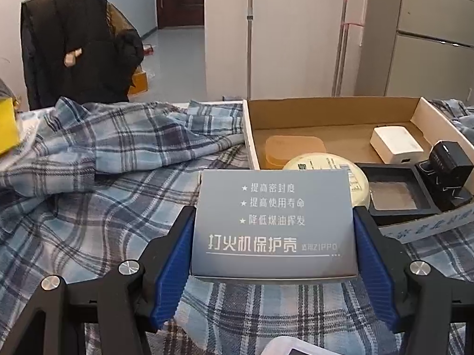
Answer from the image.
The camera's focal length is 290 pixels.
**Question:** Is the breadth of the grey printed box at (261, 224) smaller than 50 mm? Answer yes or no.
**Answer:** No.

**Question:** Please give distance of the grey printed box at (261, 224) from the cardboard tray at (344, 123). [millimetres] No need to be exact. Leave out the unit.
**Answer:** 270

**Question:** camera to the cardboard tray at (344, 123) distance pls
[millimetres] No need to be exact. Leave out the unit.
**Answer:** 355

